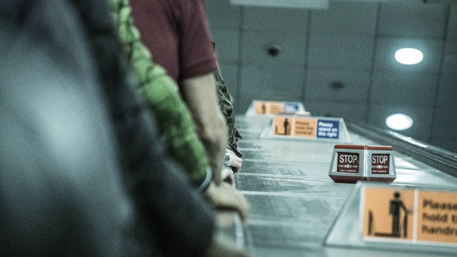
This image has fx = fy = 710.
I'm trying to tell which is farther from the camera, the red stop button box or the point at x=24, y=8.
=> The red stop button box is further.
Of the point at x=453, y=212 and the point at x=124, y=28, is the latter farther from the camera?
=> No
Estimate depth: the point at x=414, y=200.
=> Roughly 1.40 metres.
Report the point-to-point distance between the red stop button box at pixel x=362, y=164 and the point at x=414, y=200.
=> I get 0.59 metres.
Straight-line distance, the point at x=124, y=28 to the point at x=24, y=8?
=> That's roughly 0.24 metres.
